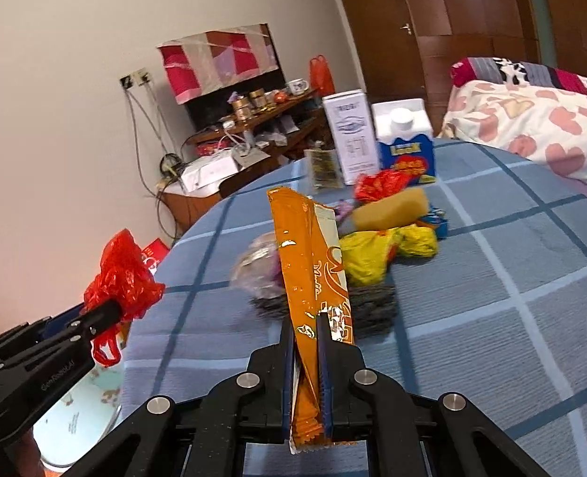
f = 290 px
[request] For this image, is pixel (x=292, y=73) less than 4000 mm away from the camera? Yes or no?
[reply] yes
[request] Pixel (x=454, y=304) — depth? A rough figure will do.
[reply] The camera is 205 mm from pixel (x=454, y=304).
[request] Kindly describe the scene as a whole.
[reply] The scene is an indoor room in which a black gripper holds an orange wrapper over a surface covered with blue checked fabric. Crumpled wrappers, a carton and other packages lie in a group on the fabric. Behind them are a cluttered wooden shelf against a pale wall, brown wooden furniture and a pillow with a pink pattern.
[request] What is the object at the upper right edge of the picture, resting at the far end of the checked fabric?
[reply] It is a white pillow with a pink pattern.
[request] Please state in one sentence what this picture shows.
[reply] A black gripper holds a long orange wrapper above a blue checked surface on which several packages and wrappers are gathered, inside a furnished room.
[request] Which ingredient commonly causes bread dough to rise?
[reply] Yeast.
